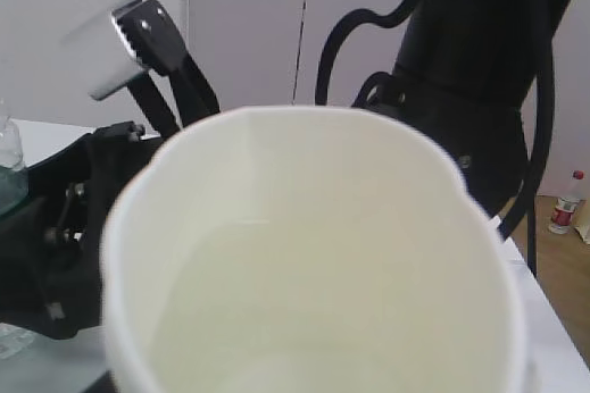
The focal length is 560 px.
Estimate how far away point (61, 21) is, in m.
0.884
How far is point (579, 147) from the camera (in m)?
1.919
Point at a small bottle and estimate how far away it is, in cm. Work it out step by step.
Position in the image: (566, 205)
Endpoints: (556, 233), (579, 170)
Size in pixels = sqrt((579 - 556)^2 + (233 - 170)^2) = 67 px
True size: about 22.5 cm
Distance = focal length * true size / size in pixels = 560 * 22.5 / 67 = 188.1 cm
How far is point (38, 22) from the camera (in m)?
0.830
